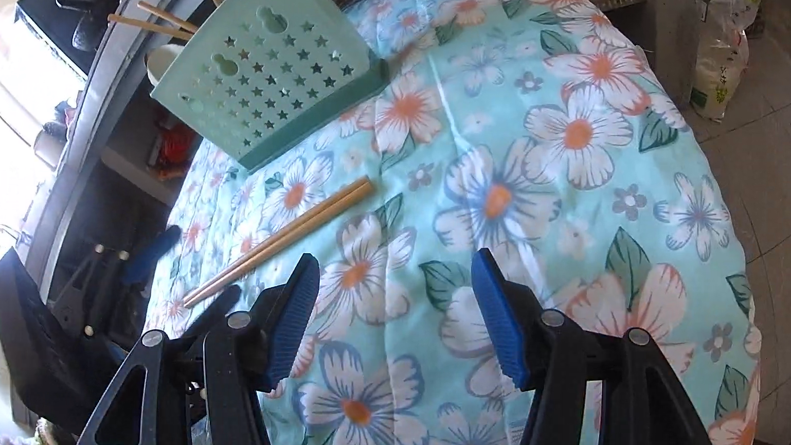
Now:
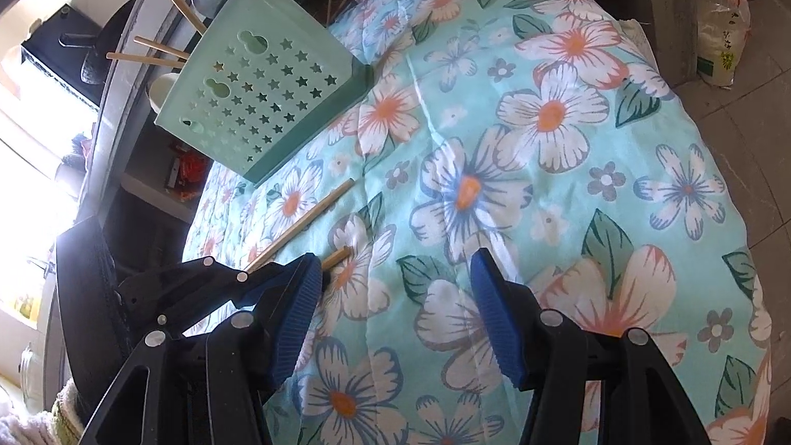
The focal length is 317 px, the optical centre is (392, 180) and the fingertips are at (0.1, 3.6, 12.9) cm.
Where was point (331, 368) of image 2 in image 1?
[342, 376]
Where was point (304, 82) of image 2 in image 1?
[319, 69]
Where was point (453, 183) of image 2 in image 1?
[481, 191]
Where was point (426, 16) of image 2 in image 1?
[450, 18]
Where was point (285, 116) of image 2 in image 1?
[293, 102]
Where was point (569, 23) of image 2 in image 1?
[595, 45]
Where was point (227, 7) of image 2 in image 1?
out of view
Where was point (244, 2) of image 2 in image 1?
out of view
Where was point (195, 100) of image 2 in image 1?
[198, 75]
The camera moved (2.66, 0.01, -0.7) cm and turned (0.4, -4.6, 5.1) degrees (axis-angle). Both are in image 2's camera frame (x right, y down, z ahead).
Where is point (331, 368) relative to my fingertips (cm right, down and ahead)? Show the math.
In image 1: (342, 376)
Lens distortion: too large to triangulate
Estimated depth ≈ 14.2 cm
Right of the camera ≈ -3.2 cm
Down from the camera ≈ 9.8 cm
Offset = (right, down, depth) - fingertips = (-3.2, 9.8, 14.2) - (0.1, 3.6, 12.9) = (-3.3, 6.2, 1.3) cm
Between the fingers? no
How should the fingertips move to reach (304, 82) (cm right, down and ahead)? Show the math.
In image 1: (319, 69)
Lens distortion: small
With the camera's turn undone = (319, 69) rotated by (-0.4, 4.6, -5.1) degrees = (336, 79)
Parallax in x = 336 - 304 = 32 px
Pixels from centre = 336 - 392 = -56 px
Depth = (focal length · move right - pixels from centre · move ahead) / parallax = (317 · 2.66 - (-56) · (-0.7)) / 32 = (843.22 - 39.2) / 32 = 804.02 / 32 = 25.1 cm
Right of the camera ≈ -7.4 cm
Down from the camera ≈ -8.3 cm
Offset = (right, down, depth) - fingertips = (-7.4, -8.3, 25.1) - (0.1, 3.6, 12.9) = (-7.5, -11.9, 12.2) cm
Between the fingers? no
